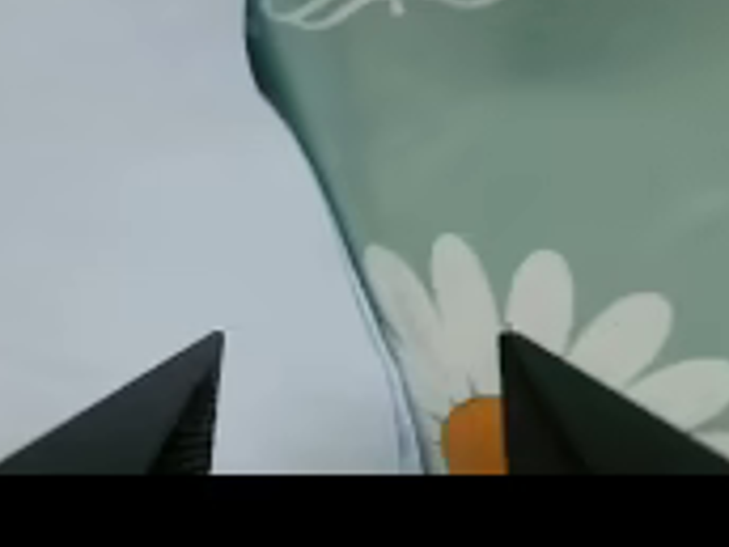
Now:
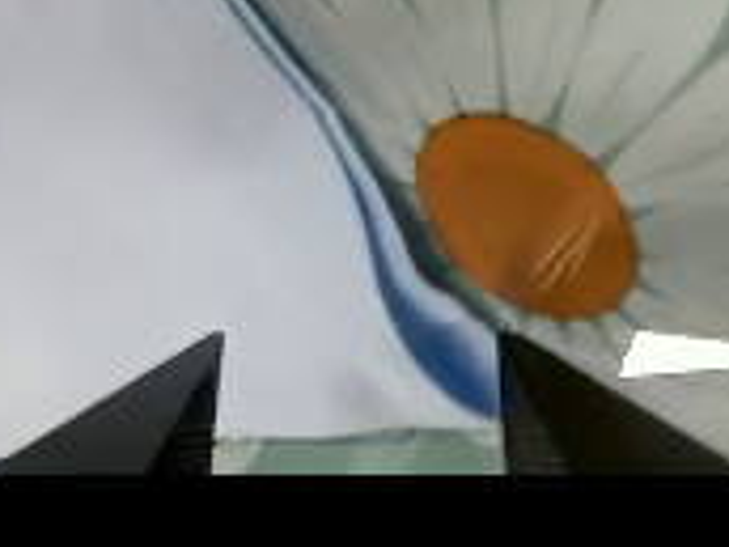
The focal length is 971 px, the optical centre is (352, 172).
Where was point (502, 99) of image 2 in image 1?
hidden
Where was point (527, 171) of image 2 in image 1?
hidden
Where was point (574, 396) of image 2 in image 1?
on the gripper
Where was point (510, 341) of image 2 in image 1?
on the gripper
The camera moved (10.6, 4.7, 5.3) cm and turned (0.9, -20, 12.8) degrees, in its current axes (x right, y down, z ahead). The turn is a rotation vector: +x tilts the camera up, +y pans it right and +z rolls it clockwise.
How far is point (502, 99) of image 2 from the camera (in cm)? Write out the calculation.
Same point in image 1: hidden, so can't triangulate
Estimated depth ~ 14.2 cm
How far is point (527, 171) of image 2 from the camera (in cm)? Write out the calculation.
Same point in image 1: hidden, so can't triangulate
Estimated depth ~ 14.7 cm
